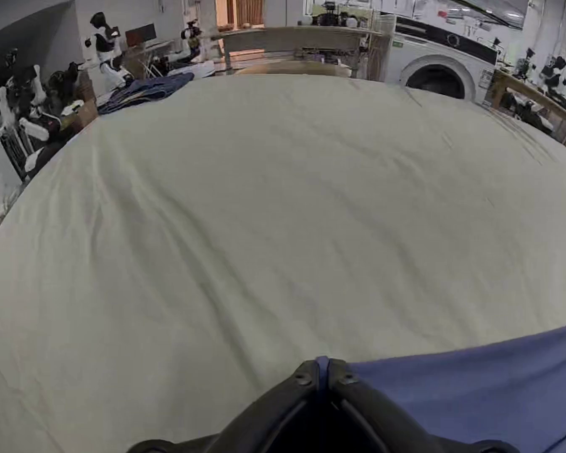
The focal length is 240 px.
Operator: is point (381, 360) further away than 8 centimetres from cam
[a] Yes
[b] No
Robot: a
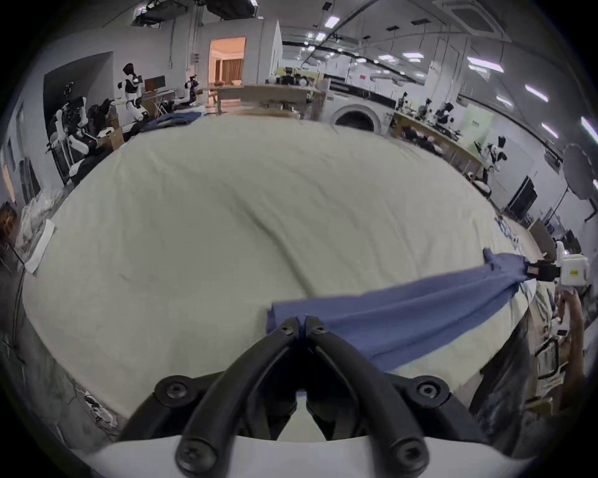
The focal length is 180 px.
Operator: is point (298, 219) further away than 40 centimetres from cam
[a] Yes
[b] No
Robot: b
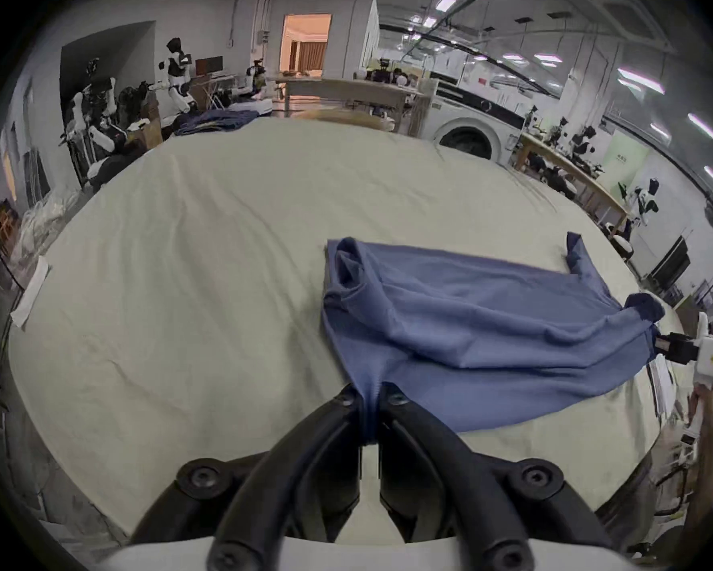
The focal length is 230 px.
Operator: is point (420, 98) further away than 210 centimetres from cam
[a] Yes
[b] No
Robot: b
